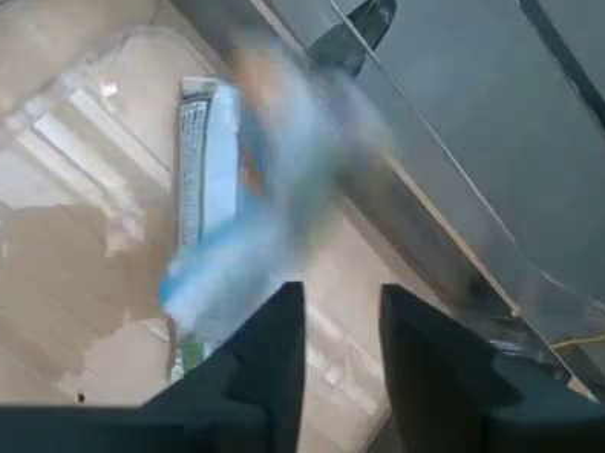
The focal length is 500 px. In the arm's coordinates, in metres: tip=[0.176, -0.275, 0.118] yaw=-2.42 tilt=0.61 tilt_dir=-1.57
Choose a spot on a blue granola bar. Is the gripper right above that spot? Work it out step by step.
Blue granola bar: pixel (221, 268)
Spot straight below the gripper: (211, 292)
Gap right in the picture ~ 0.003 m
Gap up in the picture ~ 0.009 m
Picture right, in the arm's axes = (cos(yaw), sin(yaw)) = (cos(-2.42), sin(-2.42)) = (-0.751, -0.661)
Picture up, in the arm's axes = (-sin(yaw), cos(yaw)) = (0.661, -0.751)
Move = gap right * picture right + gap up * picture up = 0.003 * (-0.751, -0.661) + 0.009 * (0.661, -0.751) = (0.004, -0.009) m
Goal = tip + move = (0.176, -0.275) + (0.004, -0.009) = (0.180, -0.284) m
Distance to move = sqrt(0.004**2 + (-0.009)**2) = 0.010 m
Lined up (within 0.02 m)? 0.010 < 0.02, so yes
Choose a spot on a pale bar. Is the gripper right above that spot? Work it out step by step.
Pale bar: pixel (196, 166)
Spot straight below the gripper: (211, 292)
Gap right in the picture ~ -0.008 m
Gap up in the picture ~ 0.052 m
Picture right, in the arm's axes = (cos(yaw), sin(yaw)) = (cos(-2.42), sin(-2.42)) = (-0.751, -0.661)
Picture up, in the arm's axes = (-sin(yaw), cos(yaw)) = (0.661, -0.751)
Move = gap right * picture right + gap up * picture up = -0.008 * (-0.751, -0.661) + 0.052 * (0.661, -0.751) = (0.040, -0.034) m
Goal = tip + move = (0.176, -0.275) + (0.040, -0.034) = (0.216, -0.309) m
Distance to move = sqrt(0.040**2 + (-0.034)**2) = 0.052 m
Lined up (within 0.02 m)? 0.052 >= 0.02, so no
